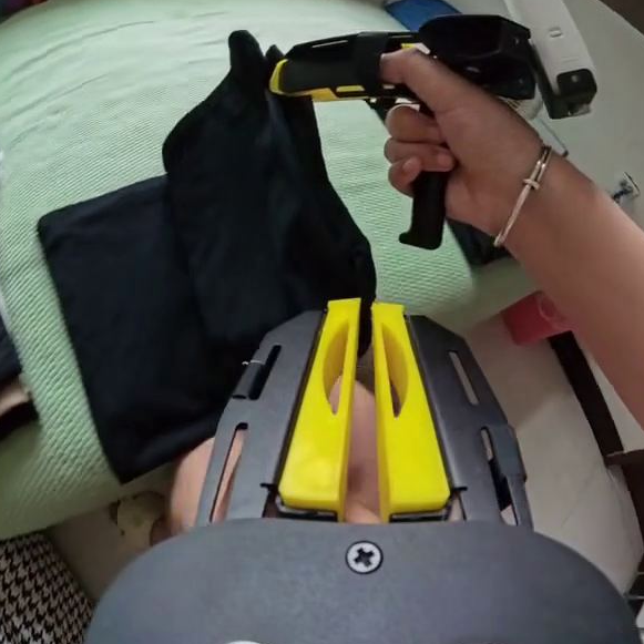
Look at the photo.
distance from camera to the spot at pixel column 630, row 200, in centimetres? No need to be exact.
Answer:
It's roughly 65 centimetres from the lens.
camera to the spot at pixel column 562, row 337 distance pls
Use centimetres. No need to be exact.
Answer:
It's about 104 centimetres away.
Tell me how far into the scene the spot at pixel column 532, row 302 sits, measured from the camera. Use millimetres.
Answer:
892 millimetres or so.
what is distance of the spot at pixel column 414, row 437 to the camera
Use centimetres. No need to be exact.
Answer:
That's 7 centimetres.
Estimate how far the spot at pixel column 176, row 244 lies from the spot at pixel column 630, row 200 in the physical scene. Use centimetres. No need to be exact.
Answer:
About 127 centimetres, straight-line.
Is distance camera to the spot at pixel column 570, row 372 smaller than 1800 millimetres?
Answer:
Yep
